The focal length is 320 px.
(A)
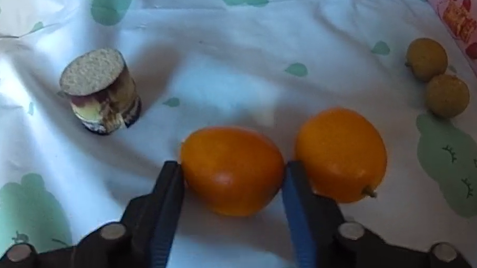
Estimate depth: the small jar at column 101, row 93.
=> around 128 millimetres
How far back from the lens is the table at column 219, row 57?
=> around 177 millimetres
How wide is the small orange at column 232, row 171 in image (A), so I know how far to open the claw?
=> around 36 millimetres
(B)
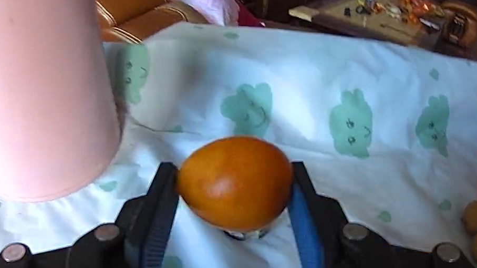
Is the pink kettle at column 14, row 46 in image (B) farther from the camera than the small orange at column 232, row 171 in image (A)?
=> yep
